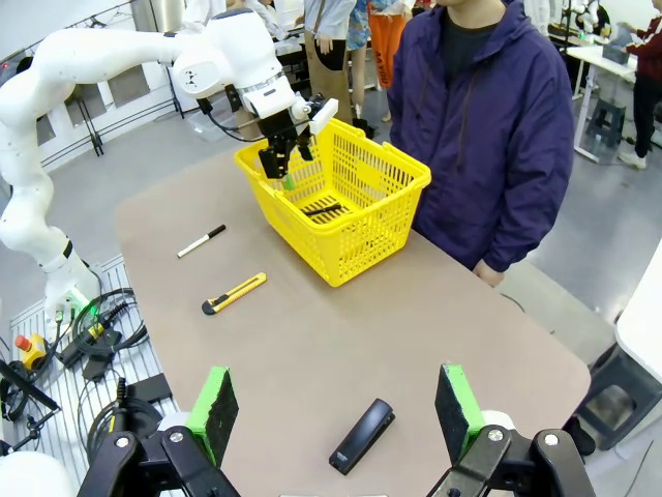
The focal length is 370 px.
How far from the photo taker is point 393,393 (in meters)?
0.560

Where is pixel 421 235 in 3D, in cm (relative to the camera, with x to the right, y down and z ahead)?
(19.8, -4.8, 80.7)

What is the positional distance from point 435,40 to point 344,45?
1.663m

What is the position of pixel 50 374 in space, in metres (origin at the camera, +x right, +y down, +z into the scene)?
(-0.756, 0.314, 0.774)

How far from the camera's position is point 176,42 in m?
0.528

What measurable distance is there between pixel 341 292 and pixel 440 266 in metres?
0.207

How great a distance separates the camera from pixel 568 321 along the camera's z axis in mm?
1629

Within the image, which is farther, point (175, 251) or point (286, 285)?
point (175, 251)

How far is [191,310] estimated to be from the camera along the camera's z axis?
718mm

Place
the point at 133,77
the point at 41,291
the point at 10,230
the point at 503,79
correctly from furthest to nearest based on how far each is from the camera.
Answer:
1. the point at 133,77
2. the point at 41,291
3. the point at 10,230
4. the point at 503,79

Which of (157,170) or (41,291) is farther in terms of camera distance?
(157,170)

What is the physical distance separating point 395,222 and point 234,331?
14.10 inches

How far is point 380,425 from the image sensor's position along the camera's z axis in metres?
0.482

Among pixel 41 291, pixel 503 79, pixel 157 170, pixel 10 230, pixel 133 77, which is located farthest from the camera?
pixel 133 77

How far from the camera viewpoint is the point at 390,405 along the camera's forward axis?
548 millimetres

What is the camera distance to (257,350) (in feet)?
2.099

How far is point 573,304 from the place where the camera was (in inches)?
66.82

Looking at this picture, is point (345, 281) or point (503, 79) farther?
point (345, 281)

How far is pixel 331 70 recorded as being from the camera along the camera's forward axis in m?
2.039

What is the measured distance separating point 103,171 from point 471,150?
11.904ft

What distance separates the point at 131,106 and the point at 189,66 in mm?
4068

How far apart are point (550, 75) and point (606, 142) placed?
3.322 m

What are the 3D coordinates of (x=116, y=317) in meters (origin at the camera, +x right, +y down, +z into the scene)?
(-0.587, 0.164, 0.903)
